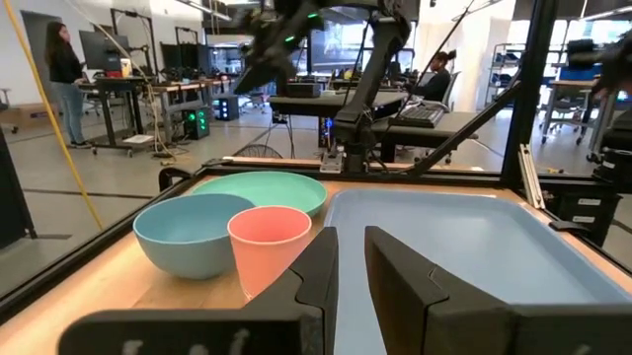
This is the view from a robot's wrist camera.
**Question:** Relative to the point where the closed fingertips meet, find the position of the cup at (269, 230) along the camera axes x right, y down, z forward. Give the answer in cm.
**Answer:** (-6.5, 3.5, 24.3)

